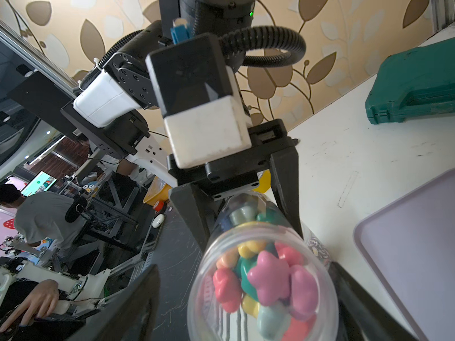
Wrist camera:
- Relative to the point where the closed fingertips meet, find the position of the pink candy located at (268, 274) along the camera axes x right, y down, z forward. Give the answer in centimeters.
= [1.3, -0.6, -1.0]
